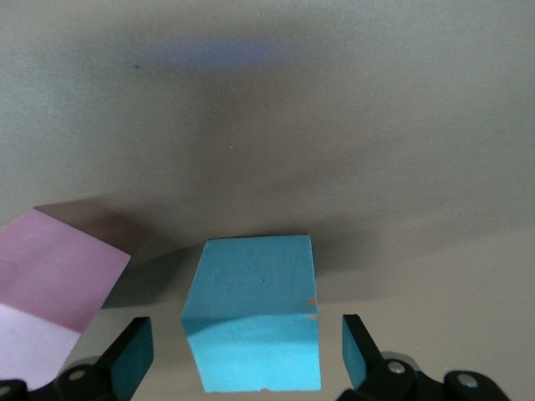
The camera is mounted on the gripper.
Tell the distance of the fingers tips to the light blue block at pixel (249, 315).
About 2.6 cm.
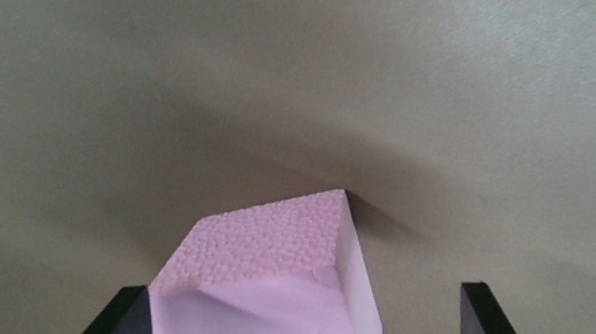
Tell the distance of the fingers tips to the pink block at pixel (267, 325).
About 1.8 cm.
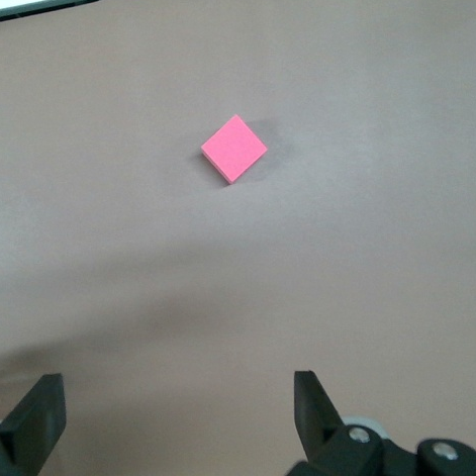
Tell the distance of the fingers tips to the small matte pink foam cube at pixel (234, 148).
About 36.1 cm.
